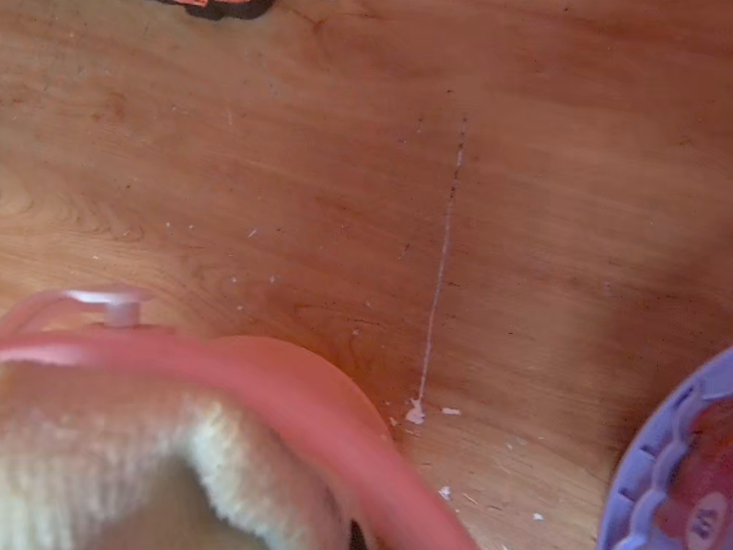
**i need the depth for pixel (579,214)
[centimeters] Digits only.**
29.9

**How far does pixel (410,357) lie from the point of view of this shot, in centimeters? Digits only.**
30.5

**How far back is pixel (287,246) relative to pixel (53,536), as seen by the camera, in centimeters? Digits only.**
26.3

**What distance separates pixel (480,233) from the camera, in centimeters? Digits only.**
30.7

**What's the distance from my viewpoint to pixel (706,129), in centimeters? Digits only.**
29.3

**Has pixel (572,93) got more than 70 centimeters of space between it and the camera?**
no

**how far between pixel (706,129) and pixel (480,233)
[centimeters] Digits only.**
13.2

